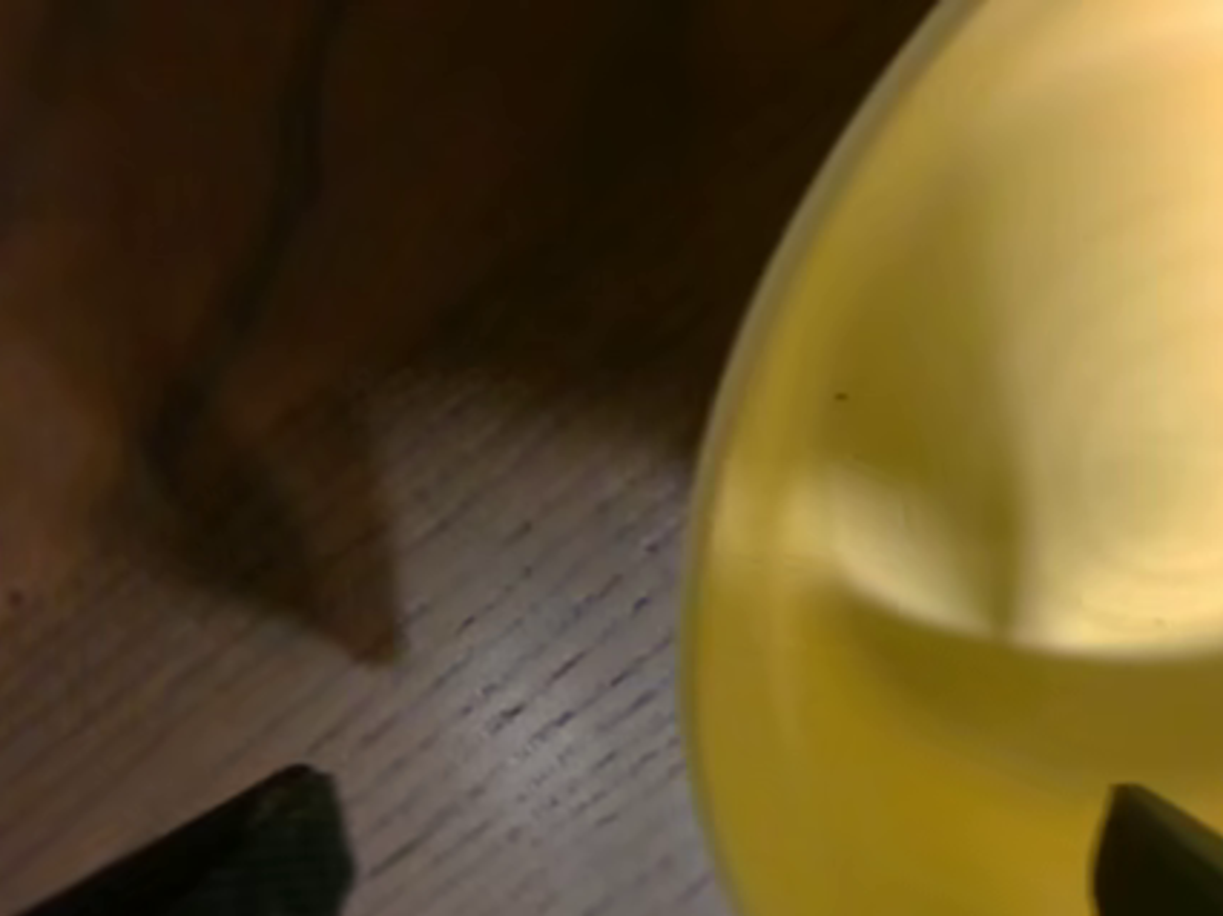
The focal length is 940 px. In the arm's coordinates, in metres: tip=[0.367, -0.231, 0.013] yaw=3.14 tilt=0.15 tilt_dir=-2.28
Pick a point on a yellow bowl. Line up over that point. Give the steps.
Yellow bowl: pixel (1164, 498)
Going straight down, the gripper lands at: (687, 724)
Gap right in the picture ≈ 0.055 m
Gap up in the picture ≈ 0.031 m
Picture right, in the arm's axes = (cos(yaw), sin(yaw)) = (cos(3.14), sin(3.14)) = (-1.000, 0.002)
Picture up, in the arm's axes = (-sin(yaw), cos(yaw)) = (-0.002, -1.000)
Move = gap right × picture right + gap up × picture up = 0.055 × (-1.000, 0.002) + 0.031 × (-0.002, -1.000) = (-0.055, -0.031) m
Target = tip + move = (0.367, -0.231) + (-0.055, -0.031) = (0.312, -0.262) m
Length of the move = √((-0.055)² + (-0.031)²) = 0.063 m
Lined up before the move (within 0.02 m)? 0.063 ≥ 0.02, so no
